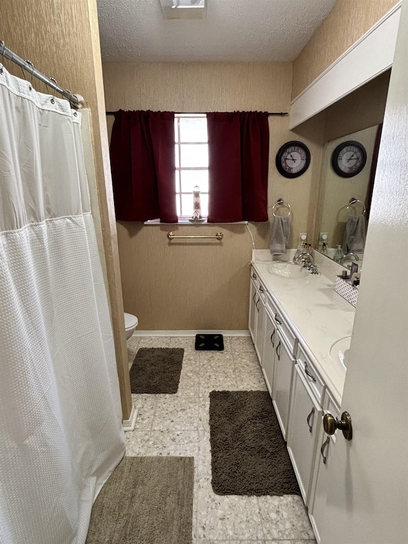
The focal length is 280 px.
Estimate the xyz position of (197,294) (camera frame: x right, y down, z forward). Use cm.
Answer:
(-6, 23, 290)

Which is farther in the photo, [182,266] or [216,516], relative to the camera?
[182,266]

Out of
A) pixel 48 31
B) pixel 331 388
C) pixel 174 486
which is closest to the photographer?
pixel 331 388

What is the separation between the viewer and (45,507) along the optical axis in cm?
102

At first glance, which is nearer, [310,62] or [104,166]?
[104,166]

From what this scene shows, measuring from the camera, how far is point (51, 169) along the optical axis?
1.11 m

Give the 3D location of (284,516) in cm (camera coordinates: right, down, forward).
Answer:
(39, 118, 136)

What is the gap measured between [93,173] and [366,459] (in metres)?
1.53

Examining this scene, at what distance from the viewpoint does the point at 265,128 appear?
247cm

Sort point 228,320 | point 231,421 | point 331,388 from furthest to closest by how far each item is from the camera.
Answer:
1. point 228,320
2. point 231,421
3. point 331,388

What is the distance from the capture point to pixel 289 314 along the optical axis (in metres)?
1.62

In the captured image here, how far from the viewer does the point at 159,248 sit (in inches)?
109

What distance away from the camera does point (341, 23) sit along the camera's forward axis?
1569 mm

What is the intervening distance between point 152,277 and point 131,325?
654mm

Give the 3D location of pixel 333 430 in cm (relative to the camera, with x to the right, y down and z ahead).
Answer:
(34, 42, 75)

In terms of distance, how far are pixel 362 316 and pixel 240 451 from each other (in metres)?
1.39

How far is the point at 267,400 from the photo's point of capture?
82.5 inches

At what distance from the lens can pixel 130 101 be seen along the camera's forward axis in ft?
8.07

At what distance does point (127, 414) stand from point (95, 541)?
65 cm

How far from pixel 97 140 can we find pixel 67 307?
832 mm

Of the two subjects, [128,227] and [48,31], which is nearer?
[48,31]

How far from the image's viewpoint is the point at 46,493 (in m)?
1.02

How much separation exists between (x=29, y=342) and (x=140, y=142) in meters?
2.08
